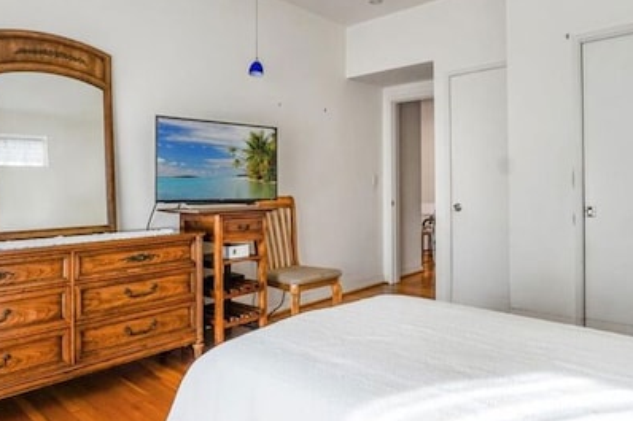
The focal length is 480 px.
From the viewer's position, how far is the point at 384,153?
5.54 m

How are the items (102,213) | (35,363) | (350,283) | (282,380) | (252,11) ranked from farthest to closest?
(350,283) > (252,11) > (102,213) > (35,363) > (282,380)

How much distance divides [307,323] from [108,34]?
253 centimetres

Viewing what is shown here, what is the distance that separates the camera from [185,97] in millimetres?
3573

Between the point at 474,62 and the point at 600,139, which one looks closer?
the point at 600,139

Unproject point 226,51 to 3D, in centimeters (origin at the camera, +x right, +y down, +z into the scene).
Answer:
(-72, -126, 387)

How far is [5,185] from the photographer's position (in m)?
2.60

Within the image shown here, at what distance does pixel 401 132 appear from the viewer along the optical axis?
5.86 metres

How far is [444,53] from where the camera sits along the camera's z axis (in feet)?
14.6

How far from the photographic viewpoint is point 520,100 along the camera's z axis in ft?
12.0

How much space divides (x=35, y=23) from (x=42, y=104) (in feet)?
1.56

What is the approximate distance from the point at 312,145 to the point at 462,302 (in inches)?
80.3

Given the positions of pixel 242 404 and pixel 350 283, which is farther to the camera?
pixel 350 283

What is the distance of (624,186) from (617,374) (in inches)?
103

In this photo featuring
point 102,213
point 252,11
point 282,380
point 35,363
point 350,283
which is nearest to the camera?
point 282,380

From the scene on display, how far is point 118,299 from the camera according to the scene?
101 inches

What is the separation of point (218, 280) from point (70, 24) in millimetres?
1812

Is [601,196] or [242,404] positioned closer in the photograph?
[242,404]

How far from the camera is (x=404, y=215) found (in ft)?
19.7

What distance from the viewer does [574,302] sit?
3410mm

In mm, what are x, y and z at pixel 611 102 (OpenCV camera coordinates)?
(2005, -730, 3332)

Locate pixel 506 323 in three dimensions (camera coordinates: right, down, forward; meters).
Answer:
(0.62, 0.37, 1.57)

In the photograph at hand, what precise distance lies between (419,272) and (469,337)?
16.4 feet
